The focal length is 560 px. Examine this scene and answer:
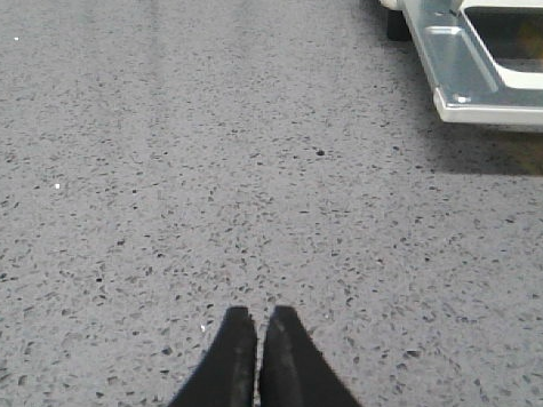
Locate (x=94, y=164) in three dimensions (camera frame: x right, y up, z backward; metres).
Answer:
(-0.080, 0.018, -0.253)

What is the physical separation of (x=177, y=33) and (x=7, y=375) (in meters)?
0.287

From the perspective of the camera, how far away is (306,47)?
373mm

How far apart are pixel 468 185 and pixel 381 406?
120mm

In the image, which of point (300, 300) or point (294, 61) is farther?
point (294, 61)

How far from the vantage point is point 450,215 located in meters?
0.226

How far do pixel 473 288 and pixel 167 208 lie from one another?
0.388 feet

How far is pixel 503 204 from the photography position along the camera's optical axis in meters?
0.233

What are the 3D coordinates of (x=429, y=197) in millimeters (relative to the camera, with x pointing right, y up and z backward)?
(65, 3, -236)

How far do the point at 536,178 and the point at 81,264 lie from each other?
191 mm

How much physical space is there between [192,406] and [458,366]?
11.3cm

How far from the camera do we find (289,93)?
0.316 meters

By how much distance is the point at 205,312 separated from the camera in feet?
0.599

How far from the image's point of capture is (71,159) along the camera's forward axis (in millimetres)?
256

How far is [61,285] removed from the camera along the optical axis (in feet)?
0.628

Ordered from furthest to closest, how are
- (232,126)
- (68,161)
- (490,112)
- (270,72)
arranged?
(270,72), (232,126), (68,161), (490,112)

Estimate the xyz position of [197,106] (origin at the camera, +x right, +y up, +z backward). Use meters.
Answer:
(-0.040, 0.052, -0.302)

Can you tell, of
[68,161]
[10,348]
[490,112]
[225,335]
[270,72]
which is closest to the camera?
[225,335]

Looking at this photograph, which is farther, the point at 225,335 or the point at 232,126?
the point at 232,126

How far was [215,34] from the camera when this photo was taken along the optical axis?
39.3 centimetres

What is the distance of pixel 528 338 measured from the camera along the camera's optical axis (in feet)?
0.577

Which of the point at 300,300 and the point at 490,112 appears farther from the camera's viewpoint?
the point at 490,112

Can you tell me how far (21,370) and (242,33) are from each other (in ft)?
0.954
